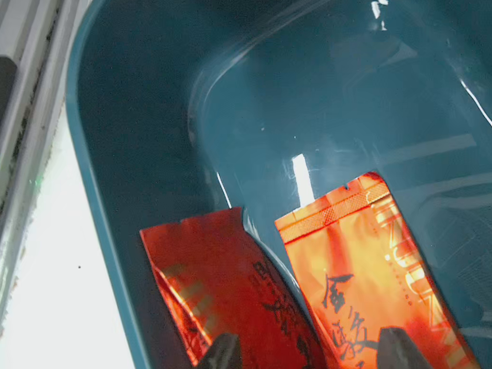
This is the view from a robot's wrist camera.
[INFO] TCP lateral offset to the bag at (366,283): 3.1 centimeters right.
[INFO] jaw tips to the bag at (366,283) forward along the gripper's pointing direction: 3.8 centimeters.
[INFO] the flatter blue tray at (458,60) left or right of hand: Right.
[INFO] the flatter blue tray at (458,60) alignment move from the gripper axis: 9.2 centimeters right / 5.2 centimeters up.
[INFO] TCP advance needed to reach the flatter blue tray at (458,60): 12.0 centimeters.
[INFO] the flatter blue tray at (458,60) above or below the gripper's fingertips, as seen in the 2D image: Above.
